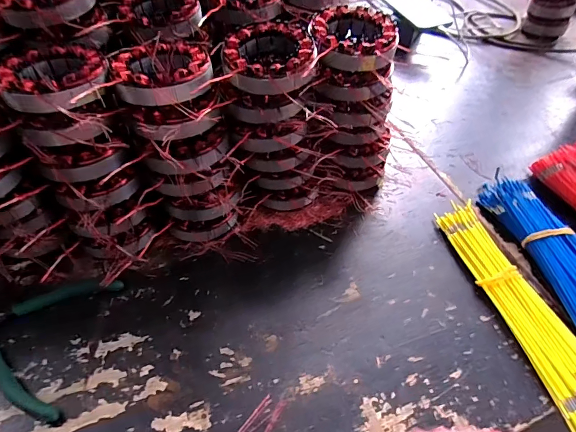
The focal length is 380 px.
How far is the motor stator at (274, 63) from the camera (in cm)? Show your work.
Edges: (221, 56), (316, 56)
True size ≈ 9.1 cm
Apparent size = 316 - 221 = 95 px
Depth = focal length * true size / apparent size = 380 * 9.1 / 95 = 36.4 cm
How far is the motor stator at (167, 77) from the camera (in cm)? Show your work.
Edges: (114, 81), (212, 66)
True size ≈ 8.9 cm
Apparent size = sqrt((212 - 114)^2 + (81 - 66)^2) = 99 px
Depth = focal length * true size / apparent size = 380 * 8.9 / 99 = 34.2 cm
